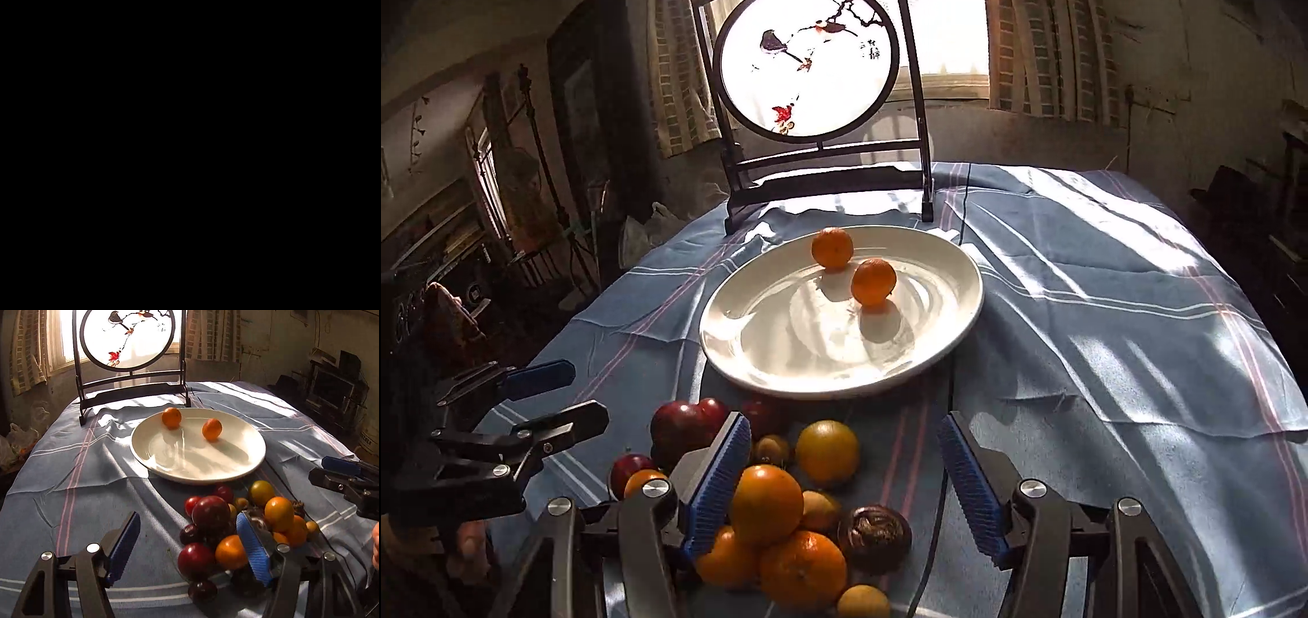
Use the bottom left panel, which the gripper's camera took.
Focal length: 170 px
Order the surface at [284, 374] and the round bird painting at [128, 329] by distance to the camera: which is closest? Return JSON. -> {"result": "round bird painting at [128, 329]"}
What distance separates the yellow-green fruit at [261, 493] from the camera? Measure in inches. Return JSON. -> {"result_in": 8.6}
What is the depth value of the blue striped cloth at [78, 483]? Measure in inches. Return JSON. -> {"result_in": 9.9}
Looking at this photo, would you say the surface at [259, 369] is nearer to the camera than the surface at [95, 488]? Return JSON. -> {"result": false}
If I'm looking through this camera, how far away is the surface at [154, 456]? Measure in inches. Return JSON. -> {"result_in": 12.1}
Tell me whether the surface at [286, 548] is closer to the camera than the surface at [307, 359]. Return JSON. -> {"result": true}
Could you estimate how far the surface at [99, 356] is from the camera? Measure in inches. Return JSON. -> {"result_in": 15.4}
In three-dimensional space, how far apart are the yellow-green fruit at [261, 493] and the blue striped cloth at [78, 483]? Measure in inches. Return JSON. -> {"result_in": 11.6}
